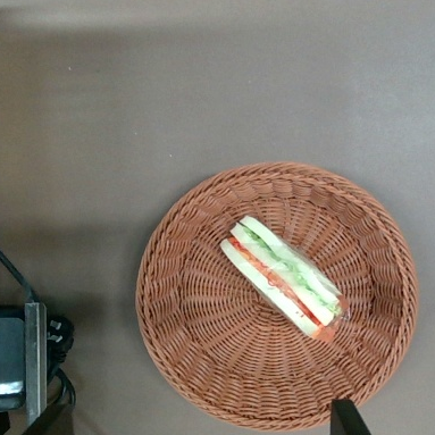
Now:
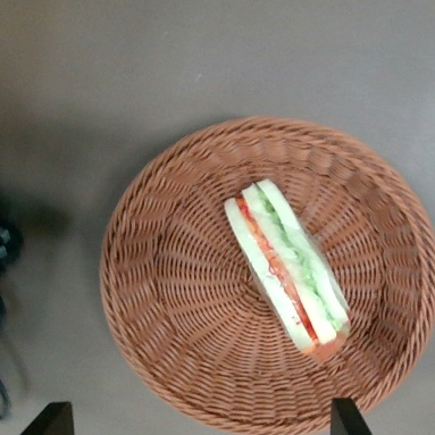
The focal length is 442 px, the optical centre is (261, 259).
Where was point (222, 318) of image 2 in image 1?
[248, 338]
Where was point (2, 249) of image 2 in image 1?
[60, 338]
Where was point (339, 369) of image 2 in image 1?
[358, 350]
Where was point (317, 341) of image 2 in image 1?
[321, 325]
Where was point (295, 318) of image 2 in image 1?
[299, 313]
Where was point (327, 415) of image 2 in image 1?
[360, 389]
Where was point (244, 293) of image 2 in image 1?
[260, 311]
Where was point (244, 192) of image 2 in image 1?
[232, 231]
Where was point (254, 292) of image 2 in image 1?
[268, 308]
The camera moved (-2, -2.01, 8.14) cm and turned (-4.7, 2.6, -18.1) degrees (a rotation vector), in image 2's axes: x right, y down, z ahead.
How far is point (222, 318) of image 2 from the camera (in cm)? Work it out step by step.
In image 1: (248, 338)
Lens distortion: small
Corrected for the turn = (248, 338) rotated by (4.7, -2.6, 18.1) degrees = (210, 291)
Shift in y = 291 - 318 = -27 px
Pixels from centre = 291 - 259 = 32 px
Depth = (focal length · move down - pixels from centre · move ahead) / shift = (442 · (-2.01) - 32 · 8.14) / (-27) = (-888.42 - 260.48) / (-27) = -1148.9 / (-27) = 42.6 cm
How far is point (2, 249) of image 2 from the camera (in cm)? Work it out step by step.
In image 1: (60, 338)
Lens distortion: small
Corrected for the turn = (60, 338) rotated by (4.7, -2.6, 18.1) degrees = (27, 233)
Shift in x = 27 - 2 = 25 px
Pixels from centre = 27 - 261 = -234 px
Depth = (focal length · move right - pixels from centre · move ahead) / shift = (442 · (-2) - (-234) · 8.14) / 25 = (-884 - (-1904.76)) / 25 = 1020.76 / 25 = 40.8 cm
